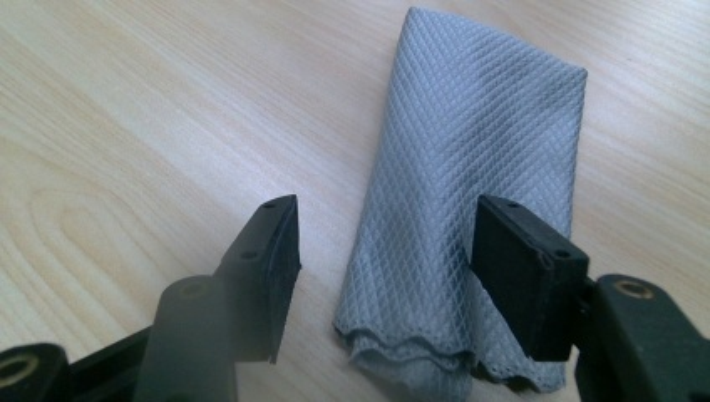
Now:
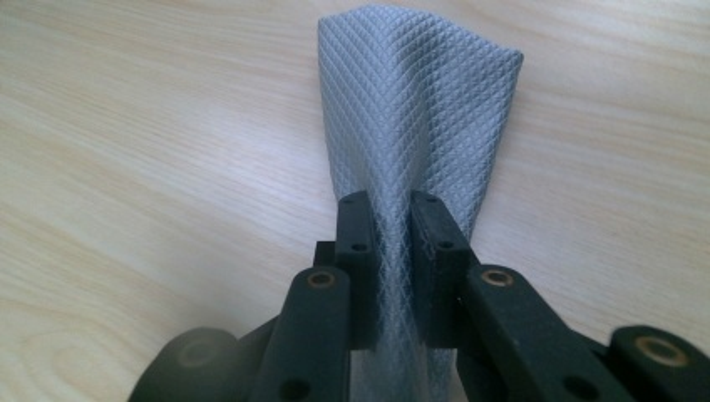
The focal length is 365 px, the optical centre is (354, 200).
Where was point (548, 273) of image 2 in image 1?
hidden
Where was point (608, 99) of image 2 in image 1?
[619, 138]
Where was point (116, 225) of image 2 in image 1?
[156, 115]
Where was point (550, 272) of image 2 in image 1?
hidden
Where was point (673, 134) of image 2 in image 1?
[665, 180]
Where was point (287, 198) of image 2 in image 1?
[326, 137]
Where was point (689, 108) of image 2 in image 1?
[681, 163]
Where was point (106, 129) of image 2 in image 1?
[168, 33]
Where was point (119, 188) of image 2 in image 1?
[168, 85]
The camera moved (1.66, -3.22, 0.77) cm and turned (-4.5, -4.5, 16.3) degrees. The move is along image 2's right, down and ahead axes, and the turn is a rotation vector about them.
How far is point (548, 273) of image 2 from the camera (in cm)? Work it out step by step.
In image 1: hidden, so can't triangulate
Depth ≈ 11.2 cm
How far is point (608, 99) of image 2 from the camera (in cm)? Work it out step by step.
In image 1: (619, 138)
Lens distortion: small
Without the rotation = (619, 138) rotated by (4.5, 4.5, -16.3) degrees = (637, 20)
Shift in y = 20 − 99 = -79 px
Pixels from centre = 20 − 200 = -180 px
Depth = (focal length × move down − pixels from centre × move ahead) ÷ shift = (365 × (-3.22) − (-180) × 0.77) ÷ (-79) = (-1175.3 − (-138.6)) ÷ (-79) = -1036.7 ÷ (-79) = 13.1 cm
